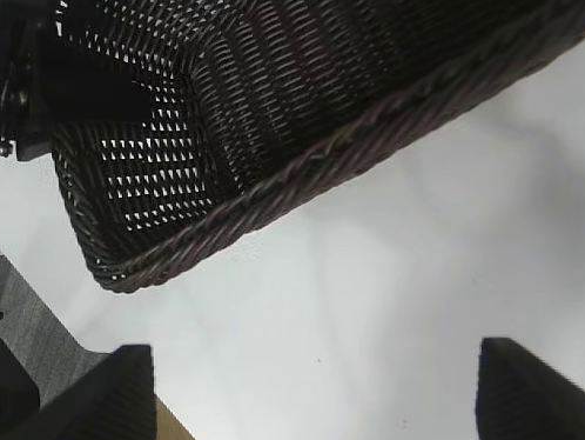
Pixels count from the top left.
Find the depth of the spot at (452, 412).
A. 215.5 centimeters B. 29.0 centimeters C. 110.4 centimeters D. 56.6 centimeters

B.

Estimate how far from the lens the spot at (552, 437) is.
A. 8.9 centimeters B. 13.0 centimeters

A.

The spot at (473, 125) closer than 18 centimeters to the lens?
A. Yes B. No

B.

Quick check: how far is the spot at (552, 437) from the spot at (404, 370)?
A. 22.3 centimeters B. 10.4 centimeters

A.

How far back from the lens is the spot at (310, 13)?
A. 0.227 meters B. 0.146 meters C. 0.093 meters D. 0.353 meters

D.

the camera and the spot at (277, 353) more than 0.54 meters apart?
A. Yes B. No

B.

